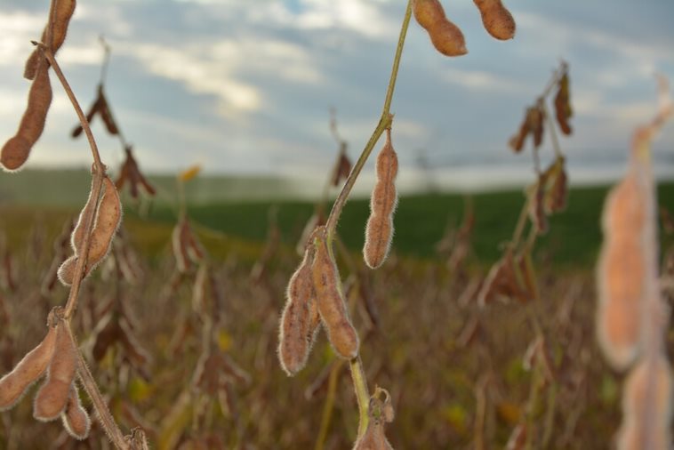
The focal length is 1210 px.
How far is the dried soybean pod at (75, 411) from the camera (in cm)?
45.6
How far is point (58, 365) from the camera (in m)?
0.434
